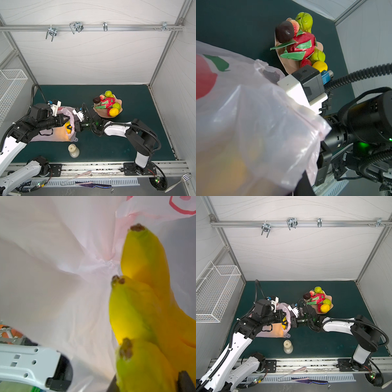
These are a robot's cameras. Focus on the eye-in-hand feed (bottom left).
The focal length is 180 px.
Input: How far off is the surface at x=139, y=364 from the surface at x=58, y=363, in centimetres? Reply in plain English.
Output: The distance separating the surface at x=58, y=363 and the surface at x=139, y=364 is roughly 25.3 centimetres.
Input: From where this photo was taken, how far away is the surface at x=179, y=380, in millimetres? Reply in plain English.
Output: The distance between the lens and the surface at x=179, y=380 is 82 millimetres.
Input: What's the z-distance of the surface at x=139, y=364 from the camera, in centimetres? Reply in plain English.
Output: The camera sees the surface at x=139, y=364 at a depth of 6.9 centimetres.
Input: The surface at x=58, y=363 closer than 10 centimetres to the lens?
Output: no
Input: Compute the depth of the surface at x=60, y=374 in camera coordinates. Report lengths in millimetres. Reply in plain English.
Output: The distance between the lens and the surface at x=60, y=374 is 304 millimetres.
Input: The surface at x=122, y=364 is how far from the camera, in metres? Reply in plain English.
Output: Relative to the camera, the surface at x=122, y=364 sits at a depth of 0.072 metres.
